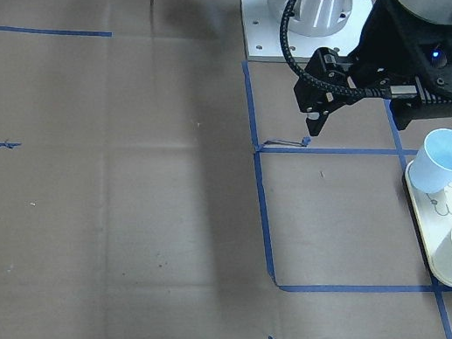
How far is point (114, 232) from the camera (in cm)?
89.9
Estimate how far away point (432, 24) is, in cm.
45.6
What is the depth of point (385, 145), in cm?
100.0
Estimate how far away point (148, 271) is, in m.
0.874
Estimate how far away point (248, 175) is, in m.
0.959
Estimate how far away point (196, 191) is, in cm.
93.7
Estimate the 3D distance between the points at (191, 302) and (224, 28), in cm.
53.1
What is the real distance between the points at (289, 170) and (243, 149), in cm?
8.1
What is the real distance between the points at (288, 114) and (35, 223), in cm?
45.9
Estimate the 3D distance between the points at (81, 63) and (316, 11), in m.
0.421
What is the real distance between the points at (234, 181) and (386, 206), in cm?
23.8
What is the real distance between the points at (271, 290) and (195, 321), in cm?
12.0
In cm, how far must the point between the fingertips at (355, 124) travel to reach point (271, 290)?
32.5
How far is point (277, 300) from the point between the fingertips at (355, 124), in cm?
32.5
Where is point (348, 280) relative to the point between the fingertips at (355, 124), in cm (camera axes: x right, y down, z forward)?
7.6, 19.4, 25.9
